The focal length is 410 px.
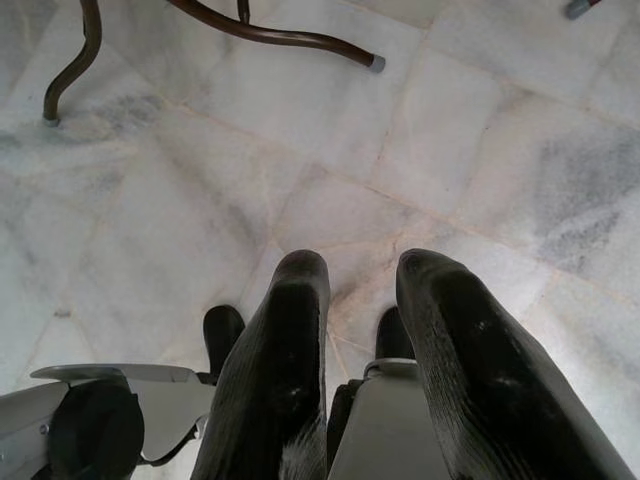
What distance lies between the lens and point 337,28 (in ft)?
2.338

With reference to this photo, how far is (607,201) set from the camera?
61.5 centimetres

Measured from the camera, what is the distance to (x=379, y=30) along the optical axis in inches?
27.59

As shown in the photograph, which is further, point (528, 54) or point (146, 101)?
point (146, 101)

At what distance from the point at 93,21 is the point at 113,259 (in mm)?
381

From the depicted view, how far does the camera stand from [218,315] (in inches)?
25.80

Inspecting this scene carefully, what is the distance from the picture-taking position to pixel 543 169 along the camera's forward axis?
63.4 centimetres

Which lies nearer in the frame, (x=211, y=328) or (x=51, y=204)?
(x=211, y=328)

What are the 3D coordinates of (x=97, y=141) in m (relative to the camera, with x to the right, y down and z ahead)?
(-0.422, -0.184, 0.757)

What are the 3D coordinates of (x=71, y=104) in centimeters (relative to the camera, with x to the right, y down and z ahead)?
(-48.5, -26.2, 77.9)

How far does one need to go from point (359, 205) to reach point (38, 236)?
0.601 meters

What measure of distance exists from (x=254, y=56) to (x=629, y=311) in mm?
737

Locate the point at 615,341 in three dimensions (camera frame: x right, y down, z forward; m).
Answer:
(0.433, 0.151, 0.589)

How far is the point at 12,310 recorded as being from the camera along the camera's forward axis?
2.421ft

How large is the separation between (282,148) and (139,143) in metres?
0.273

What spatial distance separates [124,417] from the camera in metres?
0.352

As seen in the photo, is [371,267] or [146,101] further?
[146,101]

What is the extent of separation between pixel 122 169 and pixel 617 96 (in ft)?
2.780

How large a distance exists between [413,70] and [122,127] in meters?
0.541

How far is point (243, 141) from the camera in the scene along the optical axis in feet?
2.332

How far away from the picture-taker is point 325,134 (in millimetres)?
690
